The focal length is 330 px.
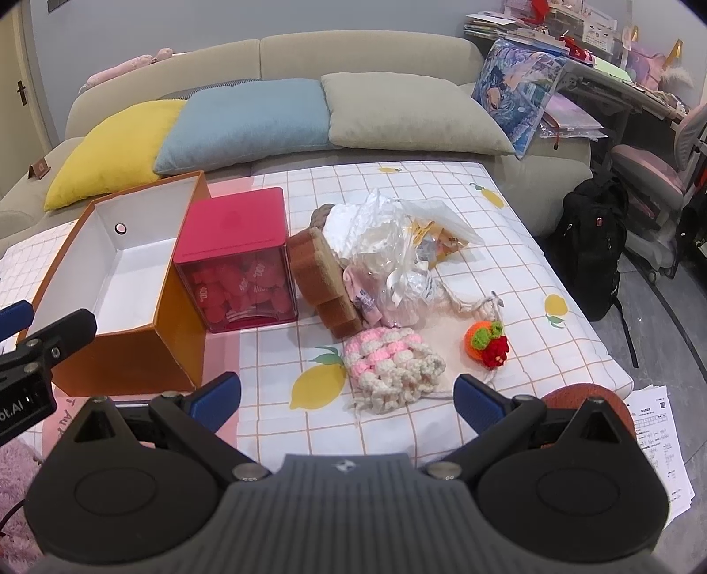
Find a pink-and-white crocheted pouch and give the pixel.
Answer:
(389, 362)

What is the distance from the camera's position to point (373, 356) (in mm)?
315

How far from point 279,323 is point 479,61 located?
1459 millimetres

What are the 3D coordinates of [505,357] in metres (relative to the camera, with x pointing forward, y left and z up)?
(0.315, -0.165, -0.064)

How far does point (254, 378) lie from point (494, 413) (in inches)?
11.51

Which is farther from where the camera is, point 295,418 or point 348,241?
point 348,241

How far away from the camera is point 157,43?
3.182 feet

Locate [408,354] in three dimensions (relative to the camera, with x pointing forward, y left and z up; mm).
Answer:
(308, -58, -54)

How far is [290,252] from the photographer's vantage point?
0.314 meters

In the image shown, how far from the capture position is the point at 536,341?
35.9 centimetres

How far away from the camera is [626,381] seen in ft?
1.069

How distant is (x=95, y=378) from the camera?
0.281m

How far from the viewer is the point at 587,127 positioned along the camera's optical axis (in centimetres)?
71.7

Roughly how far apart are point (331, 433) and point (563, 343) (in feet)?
0.996

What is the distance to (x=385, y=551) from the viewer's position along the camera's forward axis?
36 millimetres

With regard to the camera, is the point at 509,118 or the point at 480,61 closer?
the point at 509,118

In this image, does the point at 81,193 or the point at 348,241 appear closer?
the point at 348,241

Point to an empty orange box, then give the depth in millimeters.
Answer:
(133, 273), 451 millimeters

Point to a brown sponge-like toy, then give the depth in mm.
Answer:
[328,282], 299 mm

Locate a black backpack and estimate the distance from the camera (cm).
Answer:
[591,239], 72.5 cm

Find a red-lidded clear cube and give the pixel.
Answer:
[238, 260]

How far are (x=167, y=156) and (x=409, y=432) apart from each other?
719 millimetres
